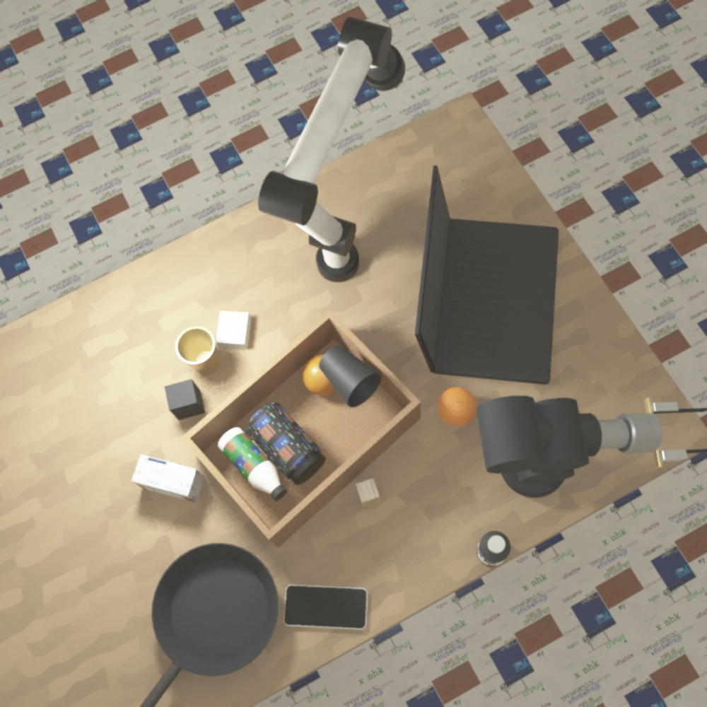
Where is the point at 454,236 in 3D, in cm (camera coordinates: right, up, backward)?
(21.8, 25.1, -193.9)

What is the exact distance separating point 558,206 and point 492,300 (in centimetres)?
86.7

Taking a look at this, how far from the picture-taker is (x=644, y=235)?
8.472 feet

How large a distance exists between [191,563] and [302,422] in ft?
1.15

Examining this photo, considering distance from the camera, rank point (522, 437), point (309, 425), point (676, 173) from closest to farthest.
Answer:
point (522, 437)
point (309, 425)
point (676, 173)

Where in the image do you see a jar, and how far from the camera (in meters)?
(285, 443), 1.696 meters

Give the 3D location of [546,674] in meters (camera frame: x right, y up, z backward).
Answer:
(0.474, -0.785, -2.215)

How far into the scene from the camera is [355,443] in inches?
71.38

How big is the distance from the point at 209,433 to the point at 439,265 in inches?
22.48

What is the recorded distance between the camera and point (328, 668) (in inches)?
88.71

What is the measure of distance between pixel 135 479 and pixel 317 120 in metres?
0.77

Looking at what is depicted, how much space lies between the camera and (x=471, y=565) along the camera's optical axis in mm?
1723

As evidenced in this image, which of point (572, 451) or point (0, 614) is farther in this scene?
point (0, 614)

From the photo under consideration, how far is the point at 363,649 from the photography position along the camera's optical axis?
226.2 cm

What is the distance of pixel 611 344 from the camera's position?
1.85m

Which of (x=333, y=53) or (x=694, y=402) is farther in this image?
(x=333, y=53)

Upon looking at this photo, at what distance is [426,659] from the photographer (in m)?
2.25

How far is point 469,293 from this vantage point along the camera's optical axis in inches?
74.51

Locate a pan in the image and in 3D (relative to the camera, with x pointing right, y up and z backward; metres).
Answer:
(212,612), at (-0.269, -0.493, -1.722)
